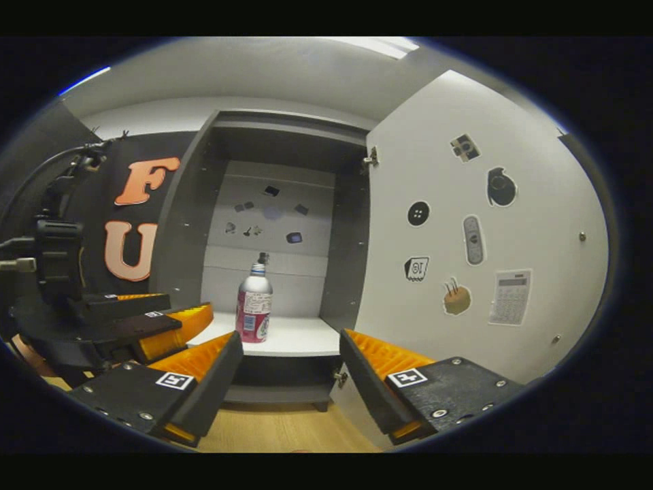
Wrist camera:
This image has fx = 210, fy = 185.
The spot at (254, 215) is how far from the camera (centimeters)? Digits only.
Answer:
62.6
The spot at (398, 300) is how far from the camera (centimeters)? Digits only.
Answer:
31.2
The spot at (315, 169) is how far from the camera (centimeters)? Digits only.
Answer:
68.7
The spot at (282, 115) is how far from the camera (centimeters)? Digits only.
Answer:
39.5
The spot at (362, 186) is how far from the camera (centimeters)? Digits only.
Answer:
50.8
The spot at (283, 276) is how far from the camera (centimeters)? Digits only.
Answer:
64.4
